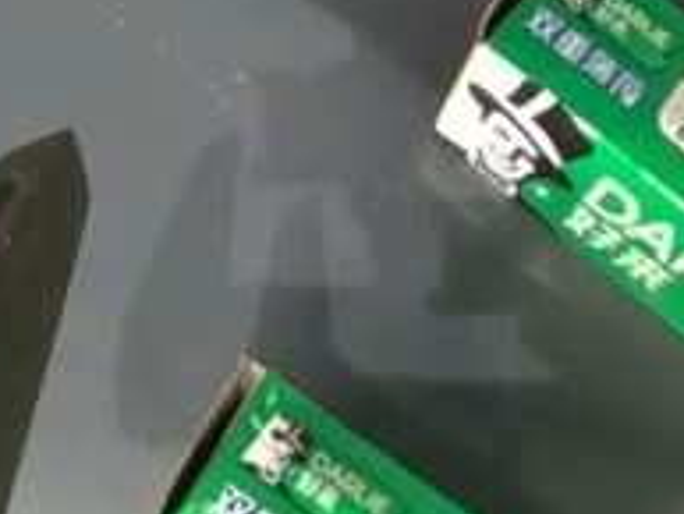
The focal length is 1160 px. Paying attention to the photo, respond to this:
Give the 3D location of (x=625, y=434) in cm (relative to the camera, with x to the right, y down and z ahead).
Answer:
(6.1, 3.8, 24.4)

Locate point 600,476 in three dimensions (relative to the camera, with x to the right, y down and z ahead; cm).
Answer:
(5.5, 4.7, 24.2)

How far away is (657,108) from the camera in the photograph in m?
0.21

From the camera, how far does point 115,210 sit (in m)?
0.24

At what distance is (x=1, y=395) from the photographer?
10.7 cm

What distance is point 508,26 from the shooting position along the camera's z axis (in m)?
0.21

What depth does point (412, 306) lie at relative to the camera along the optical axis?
0.24 m

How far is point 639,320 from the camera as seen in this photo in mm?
249

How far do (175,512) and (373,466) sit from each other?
33 millimetres

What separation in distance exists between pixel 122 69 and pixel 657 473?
0.14 metres

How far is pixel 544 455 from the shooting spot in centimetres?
24.2

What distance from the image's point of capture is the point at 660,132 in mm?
208

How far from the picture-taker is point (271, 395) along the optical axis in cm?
19.0

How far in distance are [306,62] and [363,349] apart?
6.5cm

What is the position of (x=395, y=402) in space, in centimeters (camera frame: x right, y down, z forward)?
(1.2, 3.0, 24.0)
